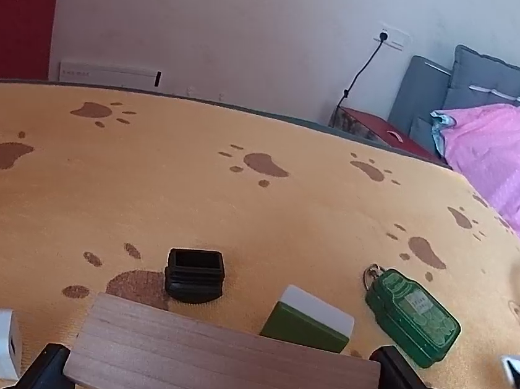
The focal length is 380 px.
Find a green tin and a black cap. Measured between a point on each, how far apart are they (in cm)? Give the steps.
Green tin: at (414, 316), depth ≈ 20.3 cm
Black cap: at (195, 274), depth ≈ 18.6 cm
Difference in the image plane ≈ 13.1 cm
Depth difference = 20.3 − 18.6 = 1.7 cm
Straight-line distance = √(difference in the image plane² + depth difference²) = √(13.1² + 1.7²) = 13.2 cm
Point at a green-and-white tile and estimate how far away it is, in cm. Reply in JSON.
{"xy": [309, 328], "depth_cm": 17.0}
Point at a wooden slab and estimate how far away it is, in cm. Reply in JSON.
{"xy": [222, 381], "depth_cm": 10.0}
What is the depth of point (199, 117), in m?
0.39
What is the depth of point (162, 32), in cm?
131.2
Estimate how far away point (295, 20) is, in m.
1.35
